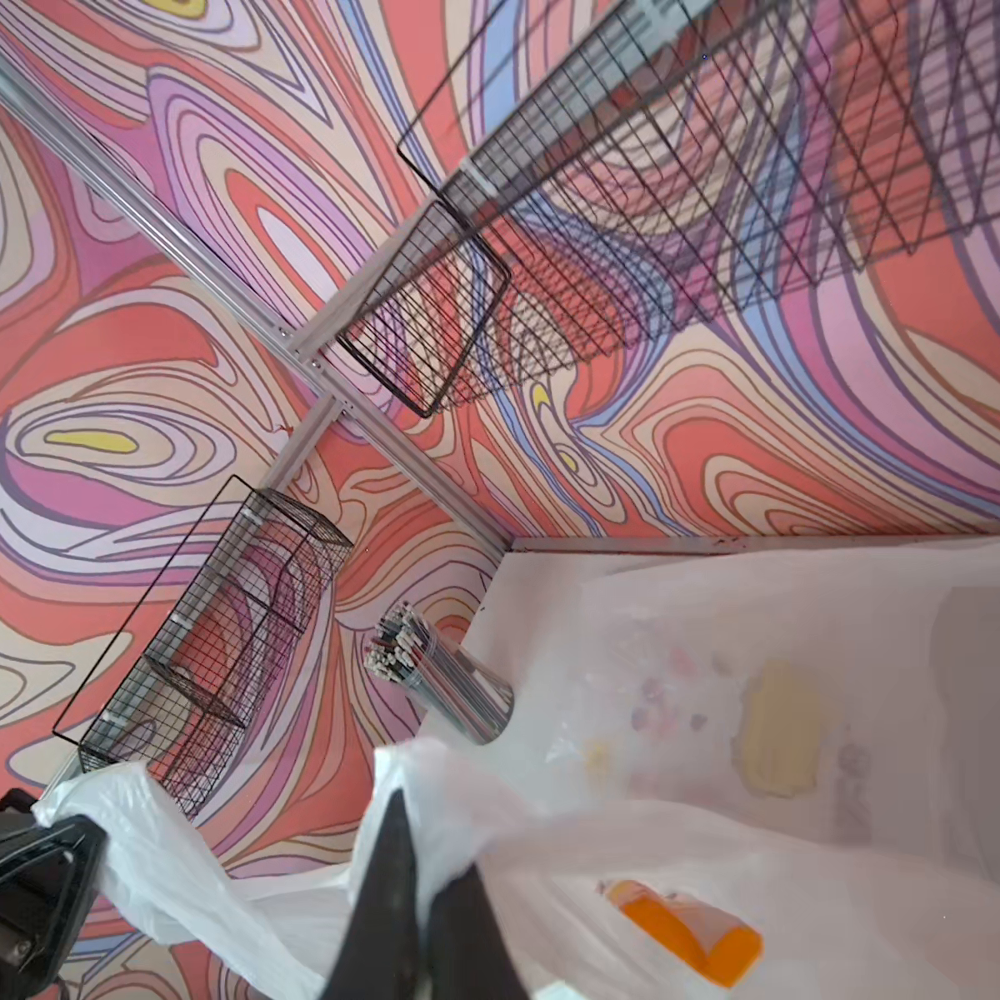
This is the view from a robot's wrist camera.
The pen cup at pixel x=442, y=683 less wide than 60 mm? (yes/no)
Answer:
no
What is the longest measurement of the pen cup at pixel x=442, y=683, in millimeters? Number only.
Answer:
200
